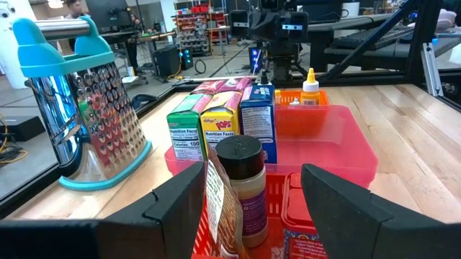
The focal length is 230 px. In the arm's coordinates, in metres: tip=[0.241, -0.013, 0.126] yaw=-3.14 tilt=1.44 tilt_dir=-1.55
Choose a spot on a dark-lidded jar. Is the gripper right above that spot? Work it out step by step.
Dark-lidded jar: at (243, 188)
Where the gripper would land: below the image
Error right in the image ≈ -0.009 m
Error up in the image ≈ 0.056 m
Image right, in the arm's axes = (cos(yaw), sin(yaw)) = (cos(-3.14), sin(-3.14)) = (-1.000, -0.002)
Image up, in the arm's axes = (-sin(yaw), cos(yaw)) = (0.002, -1.000)
Move = error right * image right + error up * image up = -0.009 * (-1.000, -0.002) + 0.056 * (0.002, -1.000) = (0.009, -0.056) m
Goal = tip + move = (0.241, -0.013) + (0.009, -0.056) = (0.250, -0.069) m
Length of the move = sqrt(0.009^2 + (-0.056)^2) = 0.057 m
Lined up (within 0.02 m)? 0.057 >= 0.02, so no
